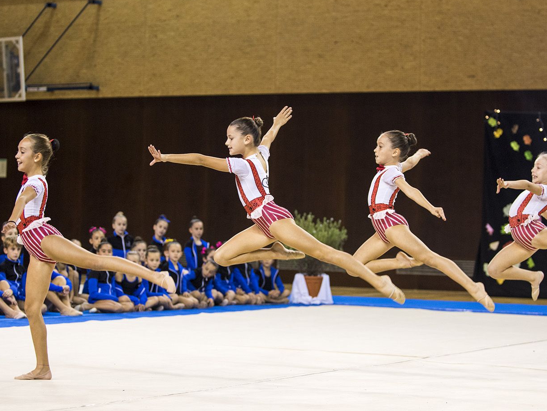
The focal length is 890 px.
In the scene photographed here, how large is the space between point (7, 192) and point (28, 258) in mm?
6652

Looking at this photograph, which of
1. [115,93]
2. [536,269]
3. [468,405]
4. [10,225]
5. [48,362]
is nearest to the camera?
[468,405]

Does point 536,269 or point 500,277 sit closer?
point 500,277

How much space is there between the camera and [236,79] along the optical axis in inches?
625

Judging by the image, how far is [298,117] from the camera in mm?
15704

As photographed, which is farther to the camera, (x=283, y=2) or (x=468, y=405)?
(x=283, y=2)

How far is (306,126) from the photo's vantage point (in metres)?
15.7

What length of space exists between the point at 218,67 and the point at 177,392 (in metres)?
10.6

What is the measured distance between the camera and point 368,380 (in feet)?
22.0

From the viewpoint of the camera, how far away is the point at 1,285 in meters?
10.4

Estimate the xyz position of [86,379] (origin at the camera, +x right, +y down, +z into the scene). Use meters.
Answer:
(-1.37, 1.27, 6.53)

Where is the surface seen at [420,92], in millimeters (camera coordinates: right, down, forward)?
(2483, -1903, 14915)

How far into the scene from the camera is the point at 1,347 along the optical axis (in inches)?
318

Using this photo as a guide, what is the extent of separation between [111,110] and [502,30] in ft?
24.2

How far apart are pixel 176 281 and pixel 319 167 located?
4.42 metres

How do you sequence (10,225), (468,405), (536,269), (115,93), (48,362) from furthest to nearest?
(115,93) > (536,269) > (10,225) > (48,362) > (468,405)

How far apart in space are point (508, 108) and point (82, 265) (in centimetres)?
984

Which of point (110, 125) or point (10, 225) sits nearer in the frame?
point (10, 225)

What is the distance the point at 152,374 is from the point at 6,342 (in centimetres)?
227

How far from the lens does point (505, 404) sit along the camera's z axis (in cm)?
577

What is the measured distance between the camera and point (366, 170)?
603 inches

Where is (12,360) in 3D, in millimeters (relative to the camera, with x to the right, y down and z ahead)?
(-2153, 1278, 7389)

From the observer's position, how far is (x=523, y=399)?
5948 millimetres
